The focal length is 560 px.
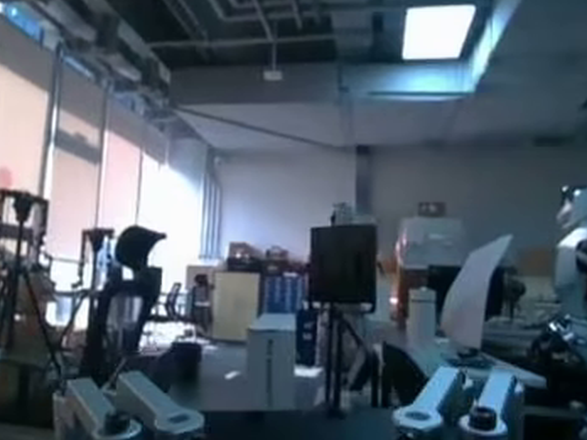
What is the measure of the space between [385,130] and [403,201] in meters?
1.063

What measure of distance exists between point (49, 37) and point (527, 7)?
4.960 meters

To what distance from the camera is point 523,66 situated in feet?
19.240

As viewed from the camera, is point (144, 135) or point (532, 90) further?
point (144, 135)

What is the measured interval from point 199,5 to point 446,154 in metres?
4.129

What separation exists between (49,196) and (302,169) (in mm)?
3639

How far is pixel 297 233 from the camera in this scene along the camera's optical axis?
27.001 ft

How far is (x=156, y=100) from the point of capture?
25.035 feet

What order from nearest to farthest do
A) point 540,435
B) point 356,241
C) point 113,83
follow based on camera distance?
1. point 356,241
2. point 540,435
3. point 113,83

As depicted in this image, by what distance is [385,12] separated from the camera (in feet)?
19.533

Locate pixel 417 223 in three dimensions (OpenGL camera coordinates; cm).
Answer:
(158.2, -4.5, -728.9)

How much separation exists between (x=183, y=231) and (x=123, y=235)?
6.161 m

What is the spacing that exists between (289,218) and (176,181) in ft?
5.824

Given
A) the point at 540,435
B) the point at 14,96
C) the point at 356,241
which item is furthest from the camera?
the point at 14,96

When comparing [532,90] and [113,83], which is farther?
[113,83]

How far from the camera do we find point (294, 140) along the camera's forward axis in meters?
8.399

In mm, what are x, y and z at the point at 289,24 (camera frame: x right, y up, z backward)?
(-59, 2226, -6356)

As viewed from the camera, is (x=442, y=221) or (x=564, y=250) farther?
(x=442, y=221)

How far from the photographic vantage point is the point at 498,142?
813.4 cm

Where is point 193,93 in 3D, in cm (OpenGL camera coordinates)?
(-138.8, 173.4, -756.5)

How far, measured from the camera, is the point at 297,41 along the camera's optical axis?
664.7 centimetres

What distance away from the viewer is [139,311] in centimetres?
218.5

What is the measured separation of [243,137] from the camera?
833.4 cm
